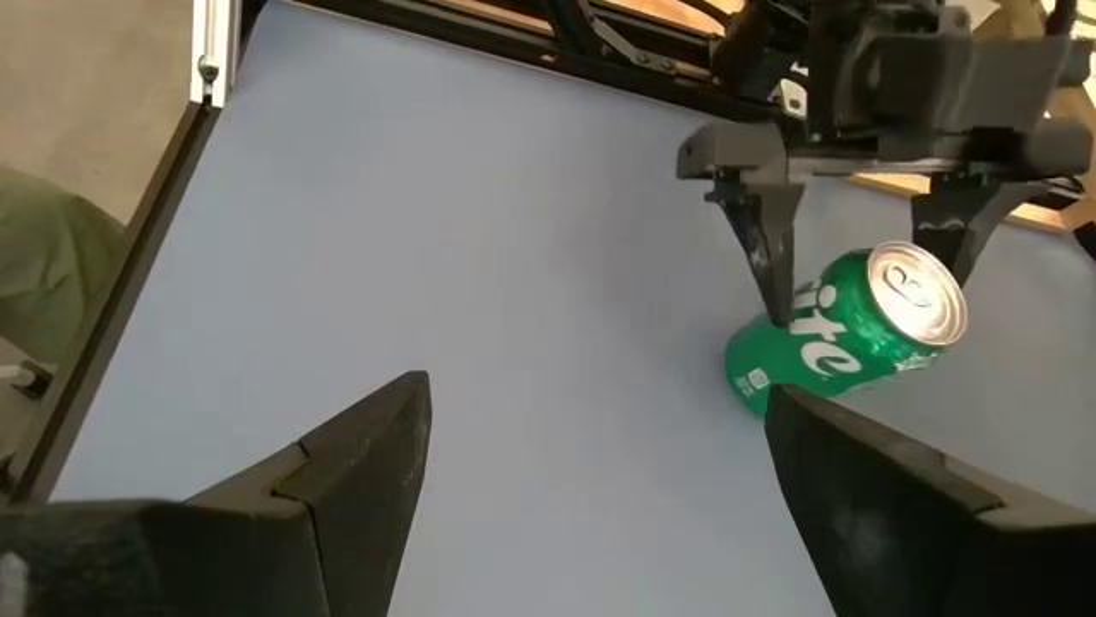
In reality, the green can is 60 mm wide.
